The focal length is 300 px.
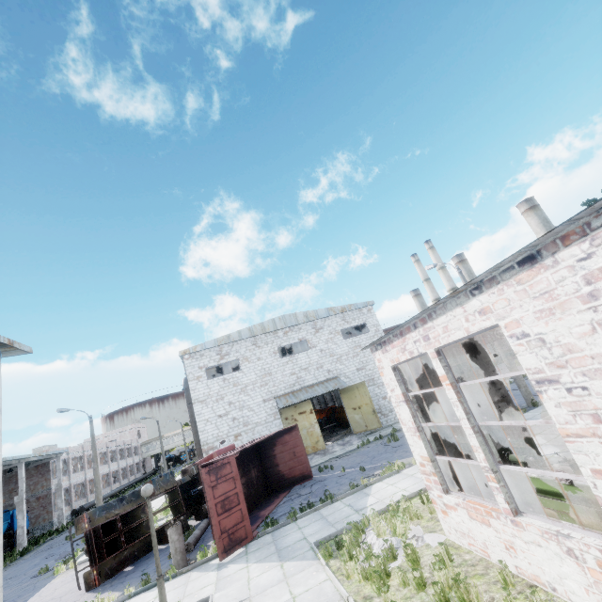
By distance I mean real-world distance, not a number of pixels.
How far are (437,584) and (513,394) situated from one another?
20.4 metres

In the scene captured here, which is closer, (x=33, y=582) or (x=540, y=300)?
(x=540, y=300)

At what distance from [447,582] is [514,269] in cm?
608

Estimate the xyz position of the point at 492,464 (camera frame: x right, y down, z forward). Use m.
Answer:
(3.59, 3.06, 5.65)

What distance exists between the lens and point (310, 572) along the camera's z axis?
8.06 m

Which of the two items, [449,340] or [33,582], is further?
[33,582]

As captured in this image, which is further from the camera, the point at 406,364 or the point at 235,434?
the point at 235,434

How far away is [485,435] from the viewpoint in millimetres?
5844

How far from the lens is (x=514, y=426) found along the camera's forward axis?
862cm

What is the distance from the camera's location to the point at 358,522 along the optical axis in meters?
9.99

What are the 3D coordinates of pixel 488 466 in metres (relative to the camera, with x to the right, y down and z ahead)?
(3.52, 3.10, 5.64)

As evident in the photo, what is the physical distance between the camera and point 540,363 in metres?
4.29

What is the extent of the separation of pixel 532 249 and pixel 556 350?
54.7 inches

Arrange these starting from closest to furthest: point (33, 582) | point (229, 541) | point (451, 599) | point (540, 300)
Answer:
point (540, 300)
point (451, 599)
point (229, 541)
point (33, 582)

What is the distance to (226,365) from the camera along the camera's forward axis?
3481cm

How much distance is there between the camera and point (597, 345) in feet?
11.8

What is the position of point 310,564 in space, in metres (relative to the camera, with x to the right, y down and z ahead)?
(0.28, 7.39, 8.43)

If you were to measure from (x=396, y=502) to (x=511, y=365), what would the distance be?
40.8ft

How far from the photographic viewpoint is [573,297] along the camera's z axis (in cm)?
372

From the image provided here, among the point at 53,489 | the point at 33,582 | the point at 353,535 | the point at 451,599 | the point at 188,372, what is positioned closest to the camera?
the point at 451,599

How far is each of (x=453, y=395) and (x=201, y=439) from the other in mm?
22295

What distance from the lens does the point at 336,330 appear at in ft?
95.6

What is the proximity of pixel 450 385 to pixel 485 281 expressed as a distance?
2411 millimetres
